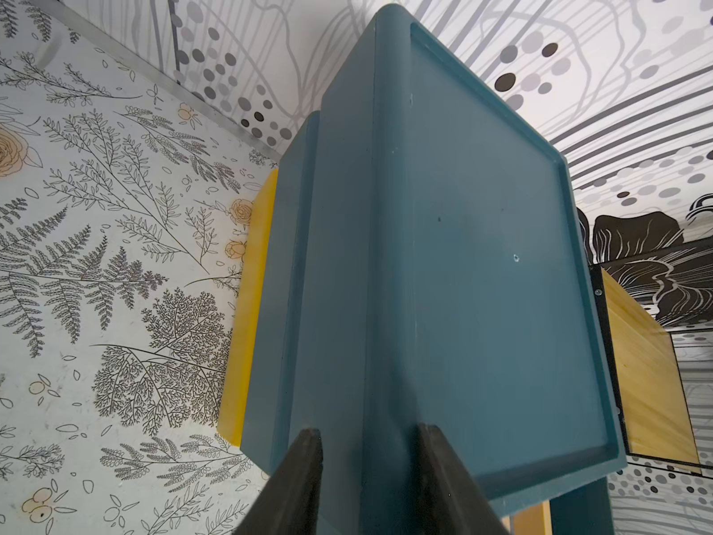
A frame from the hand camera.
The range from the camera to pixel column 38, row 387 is 203 mm.
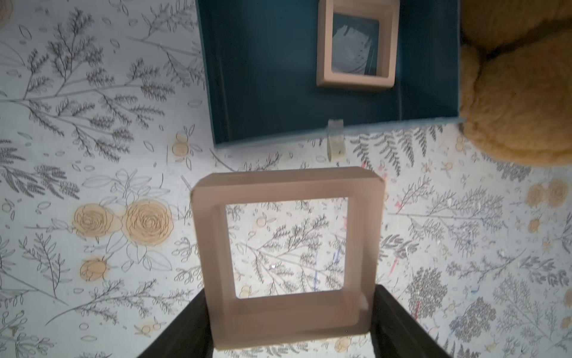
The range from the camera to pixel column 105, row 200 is 165 mm.
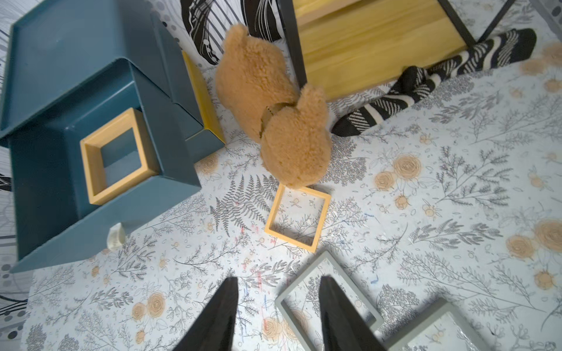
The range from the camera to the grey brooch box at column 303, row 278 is 300 mm.
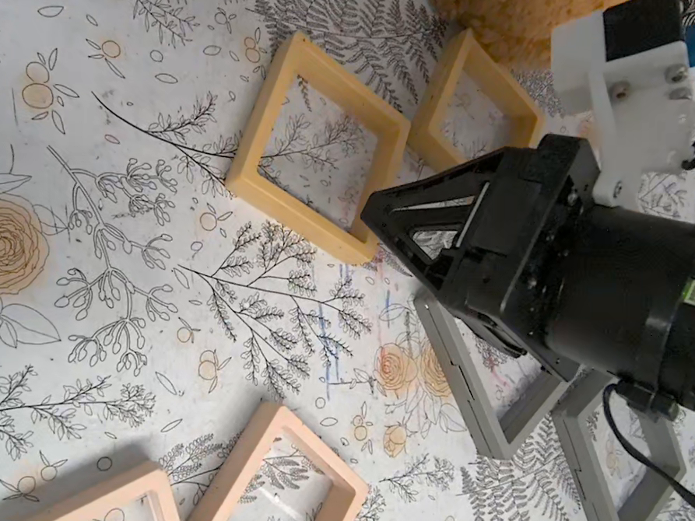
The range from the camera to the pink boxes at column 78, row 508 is 192 mm.
